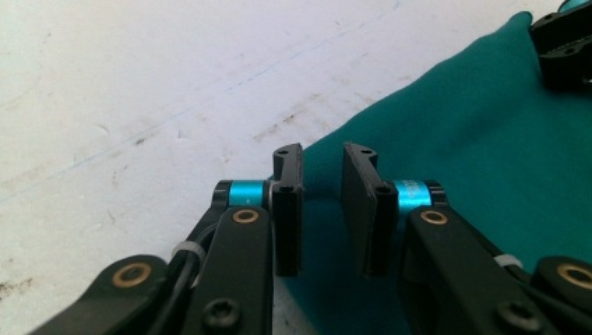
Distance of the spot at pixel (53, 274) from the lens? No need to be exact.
11 centimetres
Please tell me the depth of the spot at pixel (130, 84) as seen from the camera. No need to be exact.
17 centimetres
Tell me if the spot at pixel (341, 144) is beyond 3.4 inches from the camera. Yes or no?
Yes
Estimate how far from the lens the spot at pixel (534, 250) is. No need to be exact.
11 centimetres
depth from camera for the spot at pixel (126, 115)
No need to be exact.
16 centimetres
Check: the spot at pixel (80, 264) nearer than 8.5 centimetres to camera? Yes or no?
No
